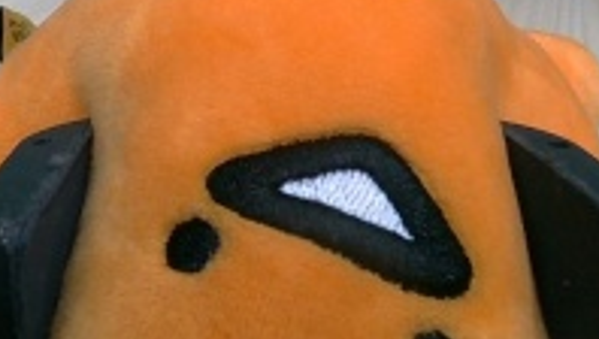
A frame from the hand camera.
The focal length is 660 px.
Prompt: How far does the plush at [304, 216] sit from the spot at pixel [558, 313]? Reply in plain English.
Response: Straight-line distance, the spot at pixel [558, 313] to the plush at [304, 216]: 0.033 meters.

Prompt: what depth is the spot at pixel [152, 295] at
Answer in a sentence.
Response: Looking through the camera, the spot at pixel [152, 295] is about 0.074 meters away.

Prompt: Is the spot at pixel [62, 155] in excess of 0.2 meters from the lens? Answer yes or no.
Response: no

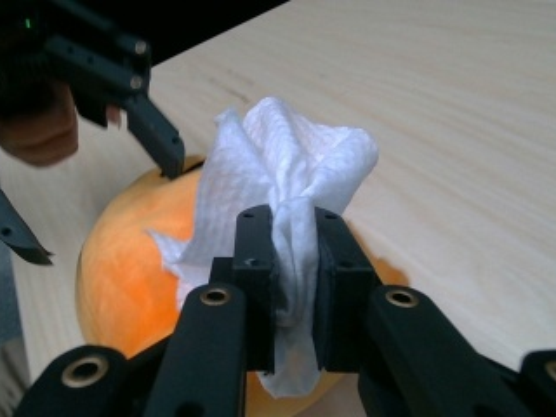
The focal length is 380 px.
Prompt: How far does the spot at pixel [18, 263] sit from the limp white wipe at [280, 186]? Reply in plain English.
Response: Straight-line distance, the limp white wipe at [280, 186] to the spot at pixel [18, 263]: 0.284 meters.

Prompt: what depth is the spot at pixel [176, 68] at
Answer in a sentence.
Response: Looking through the camera, the spot at pixel [176, 68] is about 0.495 meters away.

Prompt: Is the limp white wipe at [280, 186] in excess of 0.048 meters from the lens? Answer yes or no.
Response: yes

